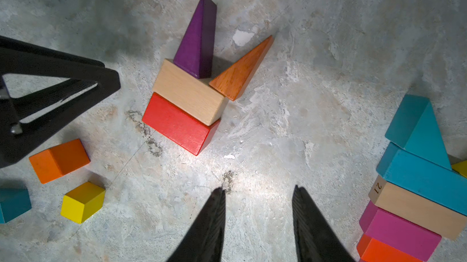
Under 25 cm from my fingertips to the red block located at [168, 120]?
Yes.
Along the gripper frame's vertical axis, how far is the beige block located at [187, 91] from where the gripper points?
Up: 0.9 in.
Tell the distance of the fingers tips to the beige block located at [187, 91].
About 4.3 in.
